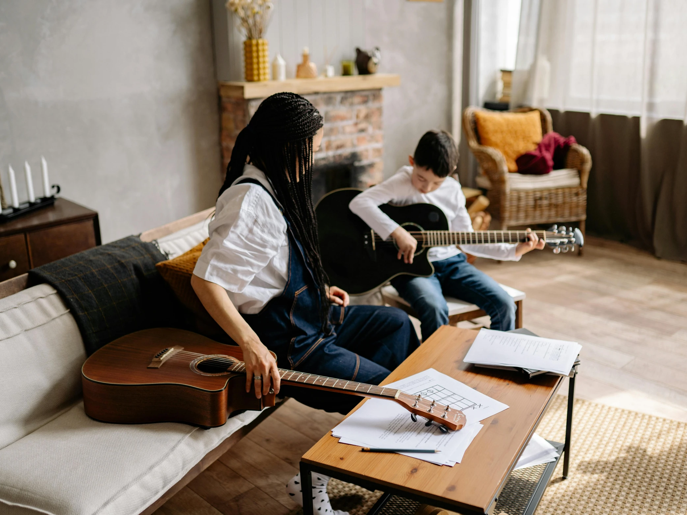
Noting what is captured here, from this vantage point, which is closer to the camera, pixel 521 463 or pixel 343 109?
pixel 521 463

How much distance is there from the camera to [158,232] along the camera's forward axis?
2.06 m

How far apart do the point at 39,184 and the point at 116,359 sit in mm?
1624

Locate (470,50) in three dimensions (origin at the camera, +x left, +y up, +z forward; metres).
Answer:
(-0.90, 1.46, 4.38)

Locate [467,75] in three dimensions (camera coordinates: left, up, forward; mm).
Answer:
(-890, 1312, 4475)

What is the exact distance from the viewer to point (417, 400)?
4.25 feet

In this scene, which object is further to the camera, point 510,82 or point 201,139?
point 510,82

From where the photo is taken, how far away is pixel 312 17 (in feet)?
11.5

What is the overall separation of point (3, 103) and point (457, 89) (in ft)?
9.83

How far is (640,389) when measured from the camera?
228cm

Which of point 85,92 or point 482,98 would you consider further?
point 482,98

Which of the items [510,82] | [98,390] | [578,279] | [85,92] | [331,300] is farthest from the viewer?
[510,82]

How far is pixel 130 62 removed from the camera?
2997 mm

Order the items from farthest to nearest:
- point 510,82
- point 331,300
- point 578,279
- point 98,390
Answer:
point 510,82, point 578,279, point 331,300, point 98,390

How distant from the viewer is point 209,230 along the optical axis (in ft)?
4.84

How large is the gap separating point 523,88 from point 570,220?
1050 mm

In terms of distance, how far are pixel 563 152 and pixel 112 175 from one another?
263 cm

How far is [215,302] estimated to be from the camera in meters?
1.41

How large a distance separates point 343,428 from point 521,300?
115 centimetres

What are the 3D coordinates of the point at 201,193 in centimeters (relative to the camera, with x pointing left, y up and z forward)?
(78, 35, 344)

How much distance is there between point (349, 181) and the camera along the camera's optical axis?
385cm

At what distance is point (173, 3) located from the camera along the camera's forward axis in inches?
121

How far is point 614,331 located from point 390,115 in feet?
7.01
